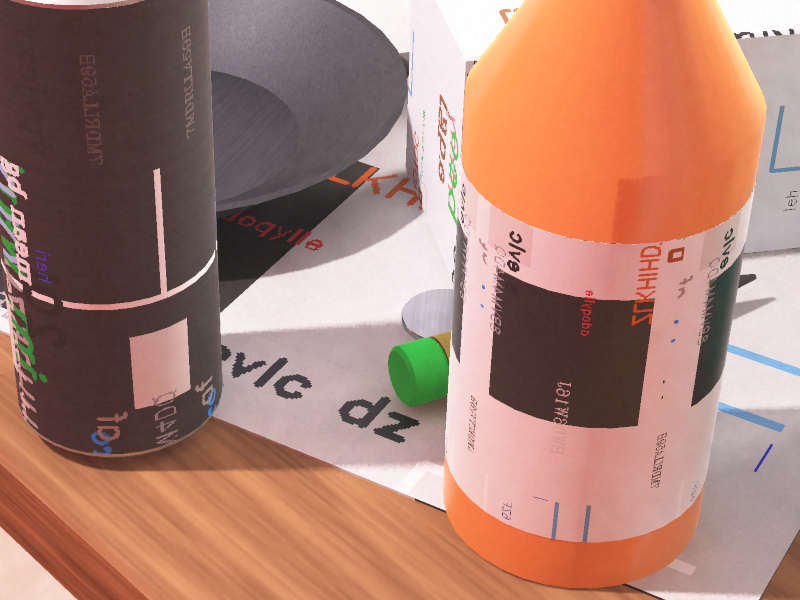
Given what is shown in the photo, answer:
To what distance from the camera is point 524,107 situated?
1.229 feet

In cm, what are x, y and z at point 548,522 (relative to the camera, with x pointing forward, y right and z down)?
(42.6, 3.4, 5.1)

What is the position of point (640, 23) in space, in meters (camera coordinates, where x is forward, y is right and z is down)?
(0.365, 0.048, -0.055)

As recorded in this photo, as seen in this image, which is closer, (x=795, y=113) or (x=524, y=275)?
(x=524, y=275)

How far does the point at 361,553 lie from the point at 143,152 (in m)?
0.110

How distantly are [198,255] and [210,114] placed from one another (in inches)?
1.37

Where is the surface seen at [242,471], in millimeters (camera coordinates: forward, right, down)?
(468, -40, 43)

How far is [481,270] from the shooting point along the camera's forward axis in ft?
1.314

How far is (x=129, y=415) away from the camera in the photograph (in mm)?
456

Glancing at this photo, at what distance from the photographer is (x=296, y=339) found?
51.1 cm

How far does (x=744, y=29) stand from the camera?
1.663 ft

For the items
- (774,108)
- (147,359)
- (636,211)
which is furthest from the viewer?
(774,108)

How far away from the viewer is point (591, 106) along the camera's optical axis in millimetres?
368

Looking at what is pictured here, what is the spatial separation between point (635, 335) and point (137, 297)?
121 mm

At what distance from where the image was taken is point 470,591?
1.430 feet

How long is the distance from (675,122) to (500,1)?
0.517 ft

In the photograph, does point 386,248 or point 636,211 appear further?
point 386,248

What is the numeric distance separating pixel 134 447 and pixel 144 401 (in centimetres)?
1.5

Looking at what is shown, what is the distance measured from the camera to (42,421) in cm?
46.4

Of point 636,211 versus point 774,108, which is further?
point 774,108

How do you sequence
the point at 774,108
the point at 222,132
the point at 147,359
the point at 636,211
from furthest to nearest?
the point at 222,132 → the point at 774,108 → the point at 147,359 → the point at 636,211

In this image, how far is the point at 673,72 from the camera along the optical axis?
36.7cm

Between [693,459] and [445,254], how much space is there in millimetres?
134
